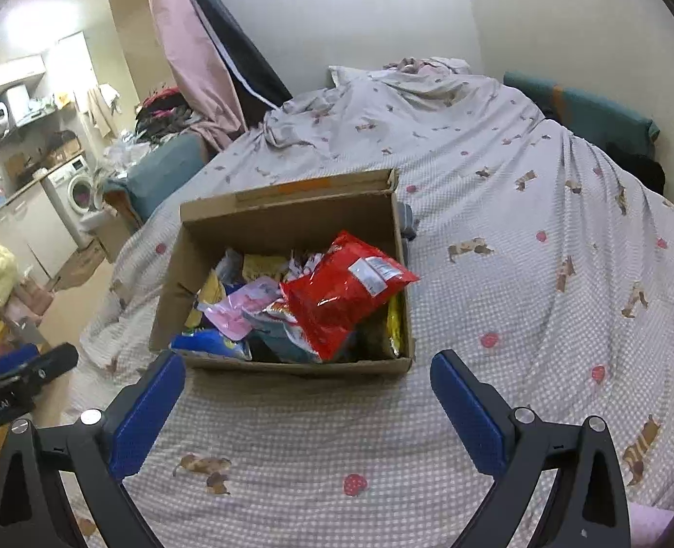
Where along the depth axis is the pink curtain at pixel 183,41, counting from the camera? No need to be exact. Maybe 0.83 m.
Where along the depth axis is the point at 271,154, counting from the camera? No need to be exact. Maybe 1.00 m.
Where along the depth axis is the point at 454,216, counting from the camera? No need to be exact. Maybe 0.49 m.
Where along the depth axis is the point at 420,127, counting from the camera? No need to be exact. Maybe 0.96 m.
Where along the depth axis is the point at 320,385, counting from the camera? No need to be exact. Maybe 0.31 m.
